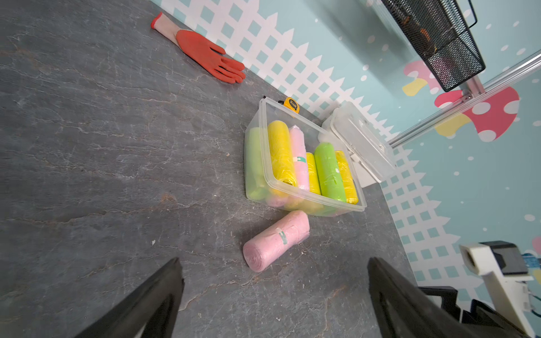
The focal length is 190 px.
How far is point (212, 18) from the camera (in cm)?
52.0
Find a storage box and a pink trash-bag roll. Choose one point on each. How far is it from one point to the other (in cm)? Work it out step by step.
Storage box: pixel (269, 191), depth ≈ 31.9 cm
Pink trash-bag roll: pixel (288, 231), depth ≈ 32.2 cm
Gap across the image ≈ 7.1 cm
Depth gap = 32.2 − 31.9 = 0.3 cm
Distance = √(gap across the image² + depth gap²) = √(7.1² + 0.3²) = 7.1 cm
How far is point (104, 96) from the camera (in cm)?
28.6
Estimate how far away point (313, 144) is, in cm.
52.6
